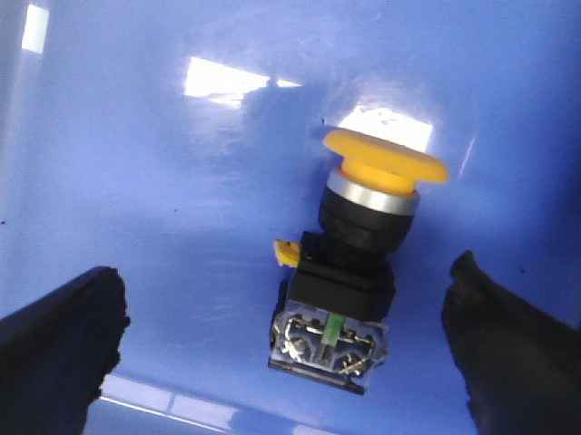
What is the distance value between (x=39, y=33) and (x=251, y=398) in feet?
0.51

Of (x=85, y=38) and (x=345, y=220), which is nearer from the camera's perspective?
(x=345, y=220)

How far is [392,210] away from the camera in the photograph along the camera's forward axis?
0.13 m

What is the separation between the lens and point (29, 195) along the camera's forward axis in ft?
0.54

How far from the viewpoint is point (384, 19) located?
149 millimetres

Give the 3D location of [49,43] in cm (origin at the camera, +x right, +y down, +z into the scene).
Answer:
(-8.4, -5.3, 15.6)

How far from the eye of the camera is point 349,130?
0.15 metres

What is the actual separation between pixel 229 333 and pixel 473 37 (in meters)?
0.14

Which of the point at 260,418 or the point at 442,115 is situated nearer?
the point at 442,115

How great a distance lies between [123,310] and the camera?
0.321ft

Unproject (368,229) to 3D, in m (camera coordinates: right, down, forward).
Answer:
(0.023, 0.010, 0.132)

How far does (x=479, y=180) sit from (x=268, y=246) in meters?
0.08

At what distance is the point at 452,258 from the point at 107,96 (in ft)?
0.45

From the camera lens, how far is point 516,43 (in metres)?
0.15

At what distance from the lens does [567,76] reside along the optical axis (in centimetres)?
14.8

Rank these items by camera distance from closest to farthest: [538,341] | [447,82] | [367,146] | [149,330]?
[538,341] < [367,146] < [447,82] < [149,330]

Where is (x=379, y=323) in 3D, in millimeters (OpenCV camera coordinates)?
(28, 40, 142)

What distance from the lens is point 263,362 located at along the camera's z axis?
0.572ft

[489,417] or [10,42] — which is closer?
[489,417]

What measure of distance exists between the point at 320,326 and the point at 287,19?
0.10 metres

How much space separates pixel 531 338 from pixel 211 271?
11.7 centimetres

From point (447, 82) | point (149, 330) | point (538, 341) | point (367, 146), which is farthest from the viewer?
point (149, 330)

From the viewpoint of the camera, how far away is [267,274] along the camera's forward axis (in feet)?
0.55
